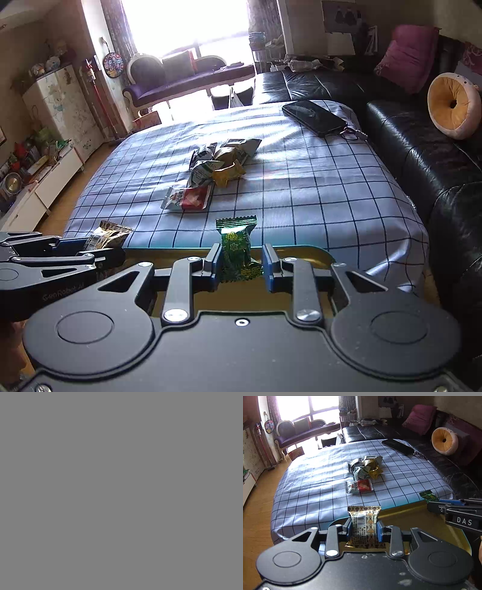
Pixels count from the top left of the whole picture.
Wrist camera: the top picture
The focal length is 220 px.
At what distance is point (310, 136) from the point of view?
0.426 meters

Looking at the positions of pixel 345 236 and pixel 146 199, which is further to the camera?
pixel 146 199

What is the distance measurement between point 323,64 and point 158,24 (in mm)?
2340

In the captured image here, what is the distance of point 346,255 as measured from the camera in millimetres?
251

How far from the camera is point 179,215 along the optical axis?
0.339 metres

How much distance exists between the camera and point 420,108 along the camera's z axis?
0.930m

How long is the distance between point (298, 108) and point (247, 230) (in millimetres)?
445

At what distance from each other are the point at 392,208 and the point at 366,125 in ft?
3.634

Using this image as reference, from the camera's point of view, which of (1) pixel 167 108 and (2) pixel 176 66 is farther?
(1) pixel 167 108

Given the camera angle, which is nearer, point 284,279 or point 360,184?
point 284,279

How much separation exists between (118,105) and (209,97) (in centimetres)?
127.2

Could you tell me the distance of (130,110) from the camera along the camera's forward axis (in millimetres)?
2575

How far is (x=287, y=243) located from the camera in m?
0.270

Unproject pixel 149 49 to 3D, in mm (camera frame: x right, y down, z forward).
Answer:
(-1350, -2114, 2520)

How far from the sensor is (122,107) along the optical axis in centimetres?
242.8

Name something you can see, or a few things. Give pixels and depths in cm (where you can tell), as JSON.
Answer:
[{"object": "black phone", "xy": [313, 117], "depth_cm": 45.9}, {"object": "white cabinet", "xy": [63, 108], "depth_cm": 185.6}, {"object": "red-and-white packet", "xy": [188, 198], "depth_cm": 35.0}, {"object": "round yellow cushion", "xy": [454, 105]}, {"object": "green snack packet", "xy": [238, 244], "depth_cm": 13.6}, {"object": "gold tray", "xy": [301, 251], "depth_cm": 23.6}]

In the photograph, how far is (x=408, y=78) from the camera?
3.729 feet

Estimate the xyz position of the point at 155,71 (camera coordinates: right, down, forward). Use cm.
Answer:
(-117.3, -167.9, 251.3)
